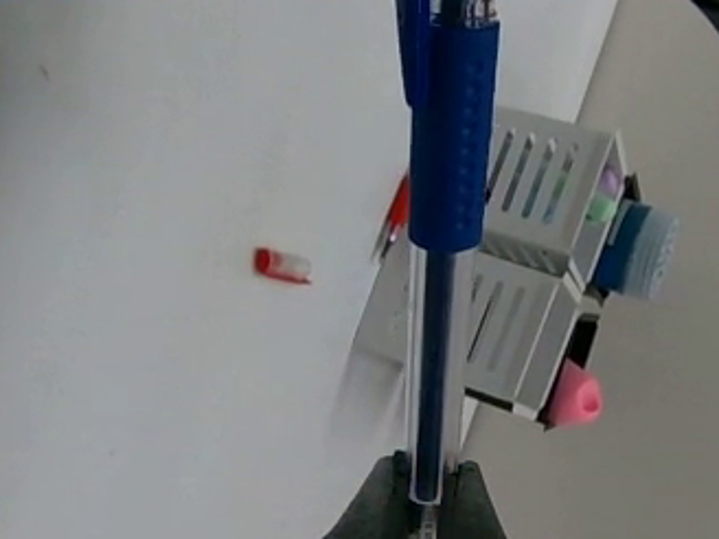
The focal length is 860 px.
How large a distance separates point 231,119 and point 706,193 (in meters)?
0.532

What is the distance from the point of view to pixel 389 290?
52.0cm

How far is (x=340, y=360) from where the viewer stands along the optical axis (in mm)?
511

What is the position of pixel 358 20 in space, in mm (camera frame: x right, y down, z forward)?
(1, -116, 422)

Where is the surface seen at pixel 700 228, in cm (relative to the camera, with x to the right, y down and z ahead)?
(30.4, -3.7, 74.7)

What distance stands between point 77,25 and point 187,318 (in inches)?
5.11

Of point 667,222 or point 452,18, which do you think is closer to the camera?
point 452,18

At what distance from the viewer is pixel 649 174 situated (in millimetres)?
775

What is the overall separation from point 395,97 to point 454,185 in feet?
1.236

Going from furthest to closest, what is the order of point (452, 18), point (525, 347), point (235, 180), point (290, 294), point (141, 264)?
point (525, 347), point (290, 294), point (235, 180), point (141, 264), point (452, 18)

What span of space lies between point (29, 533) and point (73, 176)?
132 millimetres

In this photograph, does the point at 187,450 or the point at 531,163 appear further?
the point at 531,163

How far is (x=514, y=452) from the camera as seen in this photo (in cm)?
78.3

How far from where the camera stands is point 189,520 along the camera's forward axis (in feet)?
1.361

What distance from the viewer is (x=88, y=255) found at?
0.310m

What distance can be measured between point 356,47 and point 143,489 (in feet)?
0.743

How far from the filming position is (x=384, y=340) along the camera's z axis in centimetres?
51.8

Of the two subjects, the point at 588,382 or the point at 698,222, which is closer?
the point at 588,382

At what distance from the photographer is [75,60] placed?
0.932 ft

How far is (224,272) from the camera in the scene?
383mm

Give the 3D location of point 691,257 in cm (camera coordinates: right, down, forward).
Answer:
(29.6, -1.2, 74.6)

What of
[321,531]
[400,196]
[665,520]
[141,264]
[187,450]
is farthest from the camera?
[665,520]

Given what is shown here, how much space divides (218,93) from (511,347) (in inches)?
8.81
